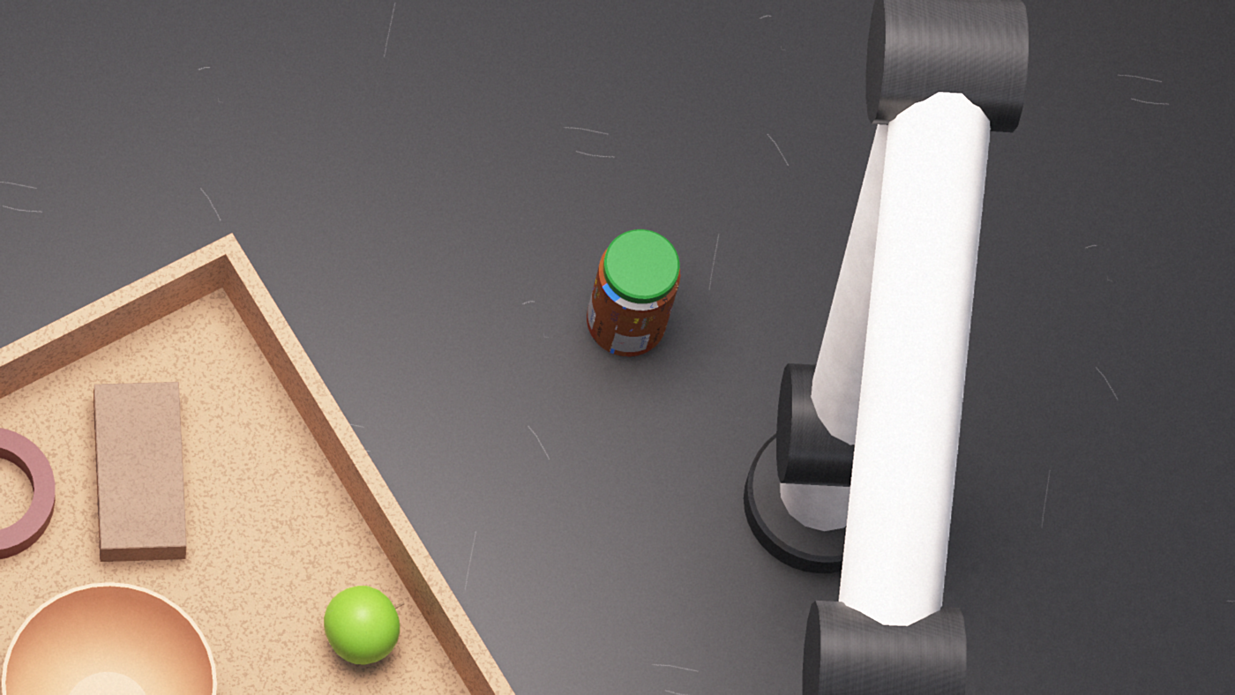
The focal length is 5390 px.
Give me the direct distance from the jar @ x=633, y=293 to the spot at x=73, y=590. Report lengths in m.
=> approximately 0.53 m
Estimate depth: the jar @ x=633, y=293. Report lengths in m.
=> approximately 4.52 m
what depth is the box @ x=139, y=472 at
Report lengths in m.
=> approximately 4.51 m
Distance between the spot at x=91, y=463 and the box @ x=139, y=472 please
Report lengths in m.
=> approximately 0.06 m
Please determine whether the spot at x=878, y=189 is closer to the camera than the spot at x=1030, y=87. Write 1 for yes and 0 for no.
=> 1
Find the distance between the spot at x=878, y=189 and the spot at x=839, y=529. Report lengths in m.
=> approximately 0.52 m
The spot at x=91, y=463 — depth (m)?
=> approximately 4.54 m
